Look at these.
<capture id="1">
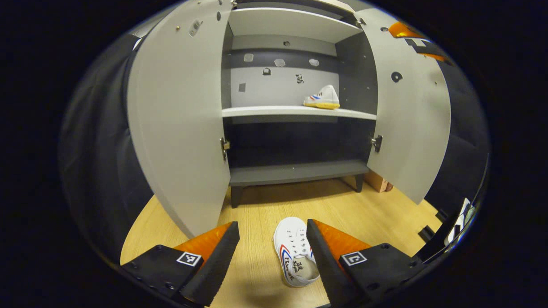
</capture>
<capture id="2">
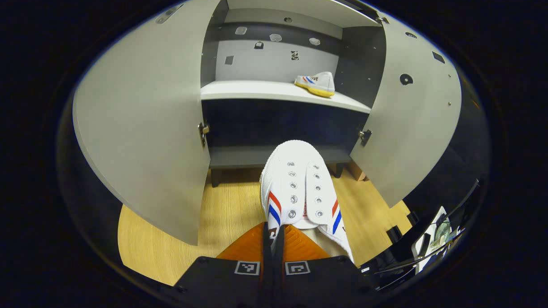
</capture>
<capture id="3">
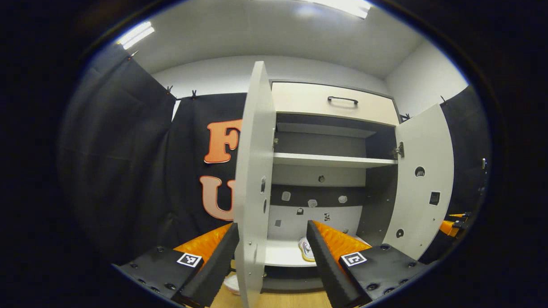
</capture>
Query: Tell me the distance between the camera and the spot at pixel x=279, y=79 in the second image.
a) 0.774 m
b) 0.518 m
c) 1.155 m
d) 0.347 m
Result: b
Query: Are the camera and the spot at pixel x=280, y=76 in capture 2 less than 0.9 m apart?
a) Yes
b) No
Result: a
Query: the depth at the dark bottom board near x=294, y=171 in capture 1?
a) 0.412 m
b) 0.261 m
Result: a
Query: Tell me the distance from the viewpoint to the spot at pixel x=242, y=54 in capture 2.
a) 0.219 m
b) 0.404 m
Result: b
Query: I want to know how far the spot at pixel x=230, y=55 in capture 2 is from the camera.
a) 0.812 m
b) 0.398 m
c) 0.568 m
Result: b
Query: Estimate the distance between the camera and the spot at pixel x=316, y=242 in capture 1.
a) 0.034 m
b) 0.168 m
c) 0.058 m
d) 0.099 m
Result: d
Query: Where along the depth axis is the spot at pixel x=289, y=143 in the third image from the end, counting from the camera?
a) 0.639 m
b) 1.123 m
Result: a
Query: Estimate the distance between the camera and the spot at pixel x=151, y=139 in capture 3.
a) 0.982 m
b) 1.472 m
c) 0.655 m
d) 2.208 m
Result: c
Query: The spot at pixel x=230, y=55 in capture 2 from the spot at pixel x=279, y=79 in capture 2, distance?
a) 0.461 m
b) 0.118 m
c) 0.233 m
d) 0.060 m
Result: c
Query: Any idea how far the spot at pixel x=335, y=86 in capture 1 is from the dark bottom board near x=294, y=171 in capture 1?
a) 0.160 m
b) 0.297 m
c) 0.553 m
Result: c
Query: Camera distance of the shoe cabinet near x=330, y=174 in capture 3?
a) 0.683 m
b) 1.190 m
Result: a
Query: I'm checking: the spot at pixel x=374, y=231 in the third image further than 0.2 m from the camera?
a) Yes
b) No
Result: a
